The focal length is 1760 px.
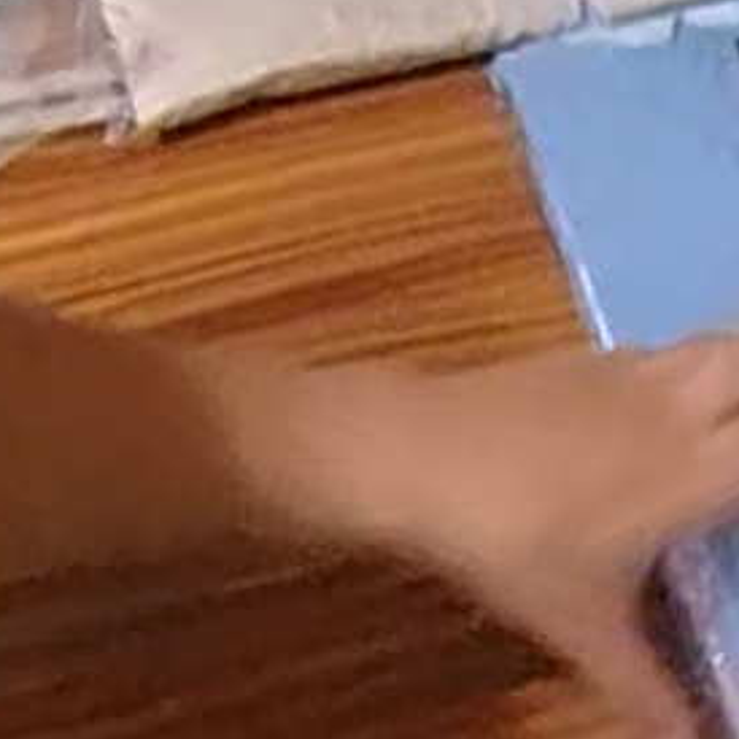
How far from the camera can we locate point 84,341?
20.49 inches

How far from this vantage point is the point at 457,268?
2.395 feet

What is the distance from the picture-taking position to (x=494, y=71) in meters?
0.76

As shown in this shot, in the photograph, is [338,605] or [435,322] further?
[435,322]

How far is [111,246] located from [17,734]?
0.22 m

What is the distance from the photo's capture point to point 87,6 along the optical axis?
0.78 m

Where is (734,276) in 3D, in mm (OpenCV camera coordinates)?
(146, -37, 692)

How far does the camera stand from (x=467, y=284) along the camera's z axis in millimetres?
725

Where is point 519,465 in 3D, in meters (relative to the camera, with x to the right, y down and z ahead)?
(0.045, 0.028, 0.522)

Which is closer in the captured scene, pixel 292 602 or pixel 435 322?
pixel 292 602

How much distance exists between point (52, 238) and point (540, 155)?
20.9 cm

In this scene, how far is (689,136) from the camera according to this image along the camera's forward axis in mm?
729

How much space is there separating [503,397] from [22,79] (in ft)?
1.07

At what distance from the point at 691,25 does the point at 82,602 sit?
35.4 cm

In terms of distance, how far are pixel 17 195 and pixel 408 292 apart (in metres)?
0.17

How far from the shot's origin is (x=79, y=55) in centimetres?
77.5

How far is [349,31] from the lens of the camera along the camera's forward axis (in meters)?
0.76

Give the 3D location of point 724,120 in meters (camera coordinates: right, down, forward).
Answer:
(0.149, -0.105, 0.730)

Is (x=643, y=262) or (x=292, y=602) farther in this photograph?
(x=643, y=262)

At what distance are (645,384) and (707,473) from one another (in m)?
0.05

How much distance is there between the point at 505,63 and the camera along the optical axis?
0.76 metres
